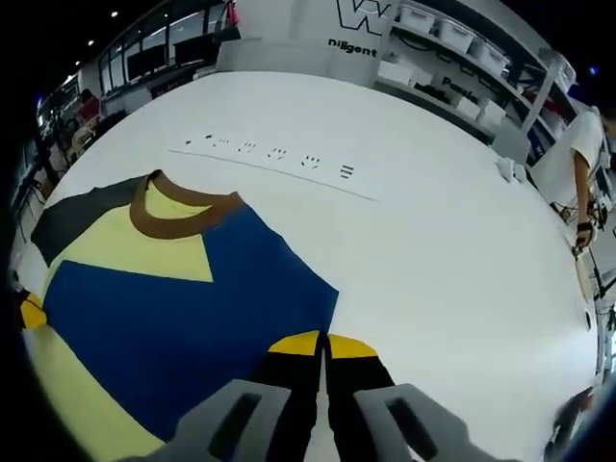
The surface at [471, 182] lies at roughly 0.285 metres from the camera.
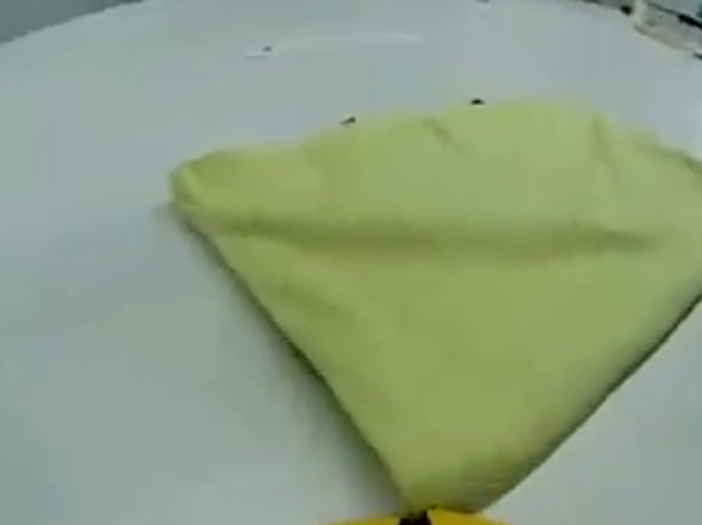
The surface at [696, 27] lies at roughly 1.514 metres from the camera.
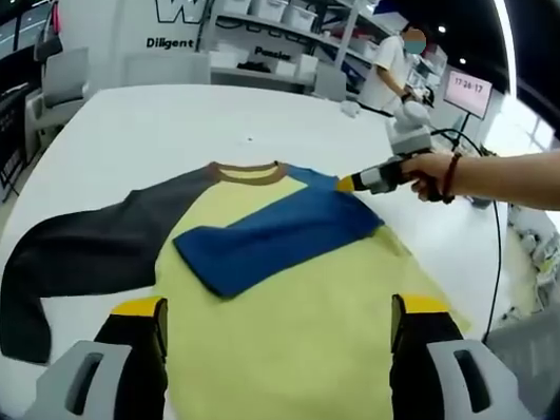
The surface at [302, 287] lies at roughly 0.227 metres from the camera.
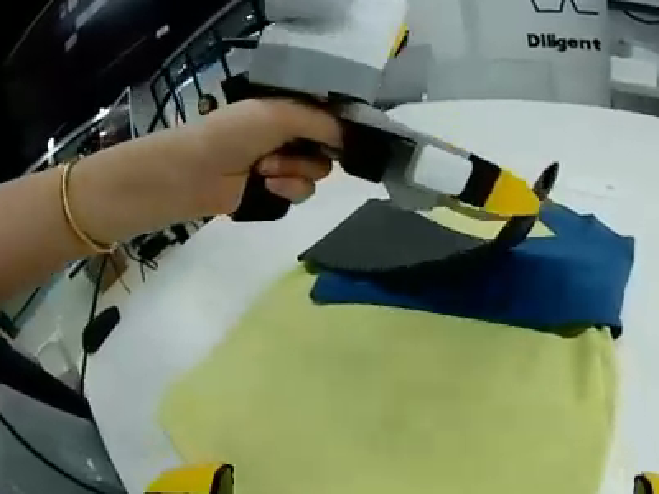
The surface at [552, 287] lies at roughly 0.244 metres from the camera.
